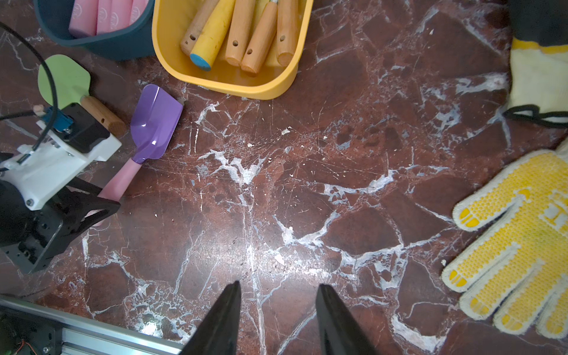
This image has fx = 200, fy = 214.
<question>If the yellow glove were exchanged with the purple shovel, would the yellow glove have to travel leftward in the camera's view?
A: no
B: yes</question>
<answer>B</answer>
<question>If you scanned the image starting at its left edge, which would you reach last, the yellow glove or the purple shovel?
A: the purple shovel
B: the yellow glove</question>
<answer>B</answer>
